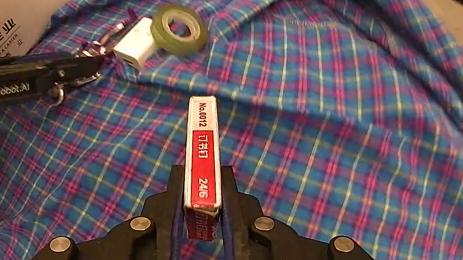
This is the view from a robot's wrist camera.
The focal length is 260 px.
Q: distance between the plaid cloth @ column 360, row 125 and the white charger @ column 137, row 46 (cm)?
About 17.3 cm apart.
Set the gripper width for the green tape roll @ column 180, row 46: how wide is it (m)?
My estimate is 0.048 m.
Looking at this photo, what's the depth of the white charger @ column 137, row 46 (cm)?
About 20.2 cm.
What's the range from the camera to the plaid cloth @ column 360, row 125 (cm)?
About 14.2 cm.
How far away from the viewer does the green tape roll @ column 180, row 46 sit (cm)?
It's roughly 20.2 cm from the lens.
